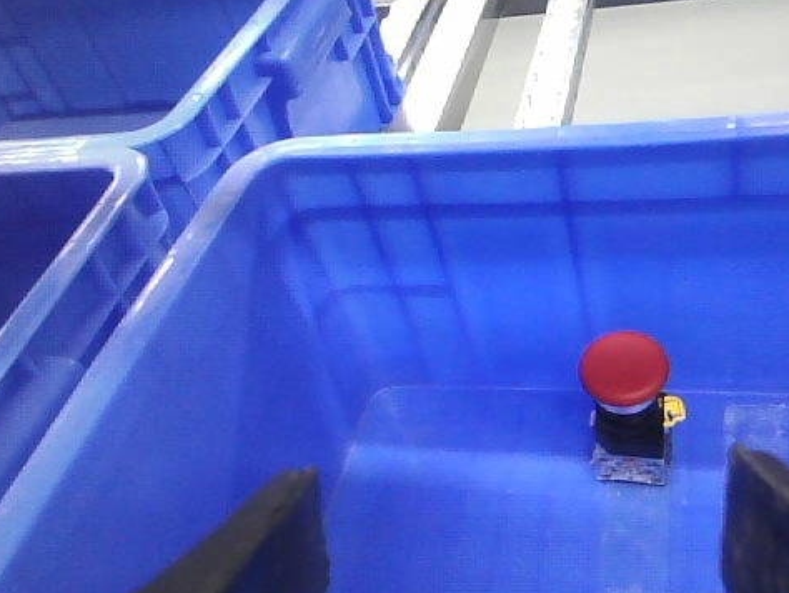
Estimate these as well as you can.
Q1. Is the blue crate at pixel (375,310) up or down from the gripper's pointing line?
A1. In gripper coordinates, the vertical direction toward the blue crate at pixel (375,310) is down.

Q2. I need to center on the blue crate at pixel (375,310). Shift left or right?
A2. To bring the tool in line with the blue crate at pixel (375,310), nudge it left.

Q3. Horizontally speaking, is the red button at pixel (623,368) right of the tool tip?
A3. Yes.

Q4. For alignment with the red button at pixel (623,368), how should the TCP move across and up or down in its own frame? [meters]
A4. In gripper coordinates, pointing the fingers straight at the red button at pixel (623,368) calls for a shift of 0.046 meters right and 0.075 meters down.

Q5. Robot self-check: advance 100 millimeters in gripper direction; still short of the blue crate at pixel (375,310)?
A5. Yes.

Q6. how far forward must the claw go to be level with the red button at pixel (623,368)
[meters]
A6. In the pointing direction, the distance still to close between the jaws and the red button at pixel (623,368) is 0.206 meters.

